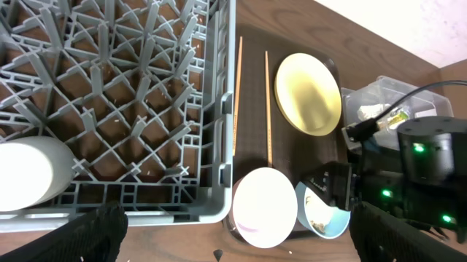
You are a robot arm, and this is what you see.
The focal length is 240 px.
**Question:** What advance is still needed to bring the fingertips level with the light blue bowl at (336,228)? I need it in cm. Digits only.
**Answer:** 24.8

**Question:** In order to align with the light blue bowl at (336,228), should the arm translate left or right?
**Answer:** right

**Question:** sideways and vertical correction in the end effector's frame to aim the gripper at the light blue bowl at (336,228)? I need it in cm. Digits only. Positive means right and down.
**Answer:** [19.2, 28.8]

